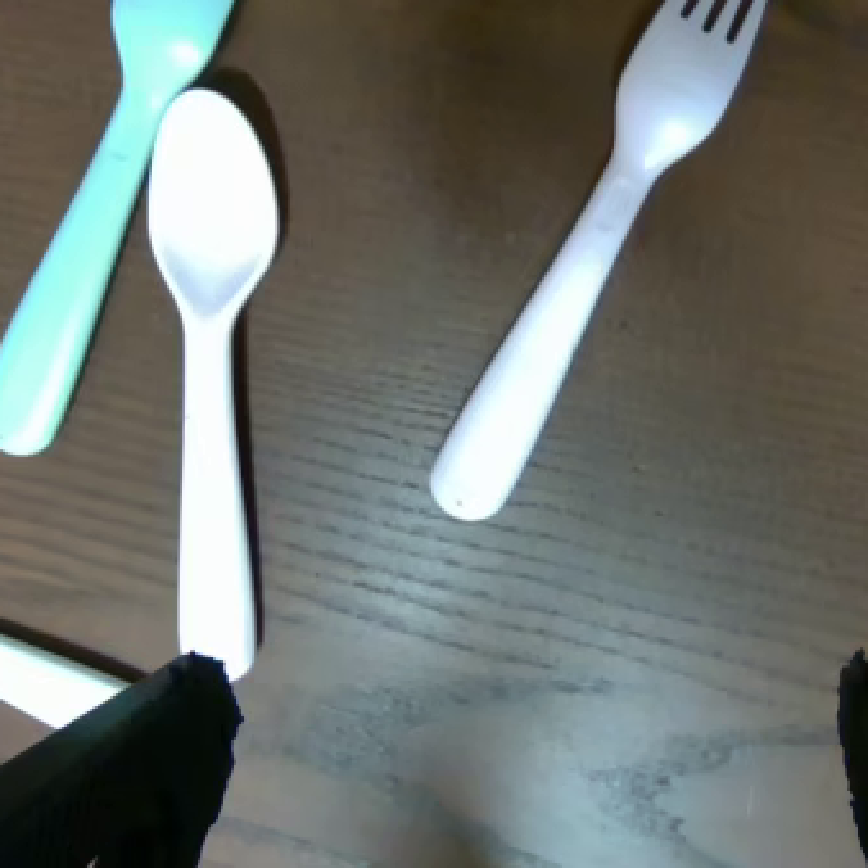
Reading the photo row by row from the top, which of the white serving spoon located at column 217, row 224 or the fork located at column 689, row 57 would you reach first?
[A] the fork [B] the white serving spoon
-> [A] the fork
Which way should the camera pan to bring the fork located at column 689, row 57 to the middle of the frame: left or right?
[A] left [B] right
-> [B] right
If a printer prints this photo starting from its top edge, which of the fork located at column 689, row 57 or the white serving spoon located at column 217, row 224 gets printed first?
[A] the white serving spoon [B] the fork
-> [B] the fork
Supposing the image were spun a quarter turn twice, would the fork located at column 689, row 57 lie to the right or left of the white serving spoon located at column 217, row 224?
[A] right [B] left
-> [B] left
